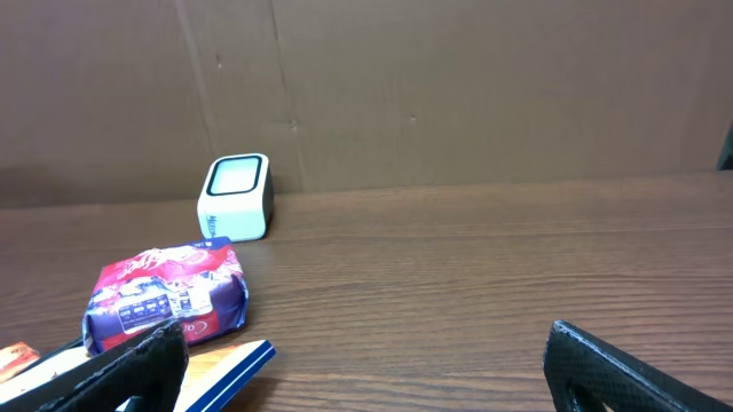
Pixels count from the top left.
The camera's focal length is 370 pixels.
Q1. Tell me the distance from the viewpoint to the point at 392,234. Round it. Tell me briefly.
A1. Measured from the camera, the point at 392,234 is 50 cm away.

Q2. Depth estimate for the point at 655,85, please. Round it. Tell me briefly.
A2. From the viewpoint of this photo, the point at 655,85 is 54 cm away.

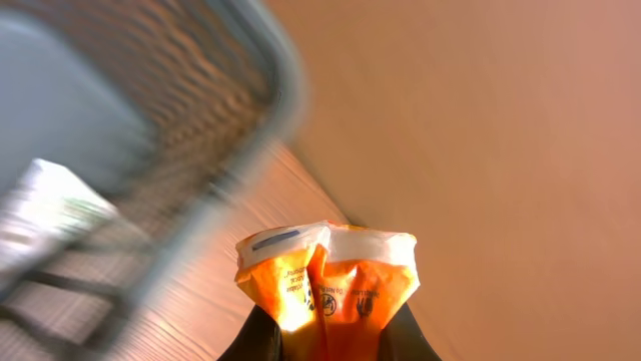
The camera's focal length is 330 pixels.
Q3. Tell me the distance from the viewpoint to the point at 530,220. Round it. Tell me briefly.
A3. Measured from the camera, the point at 530,220 is 54 cm away.

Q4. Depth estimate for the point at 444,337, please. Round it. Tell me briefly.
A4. From the viewpoint of this photo, the point at 444,337 is 92 cm away.

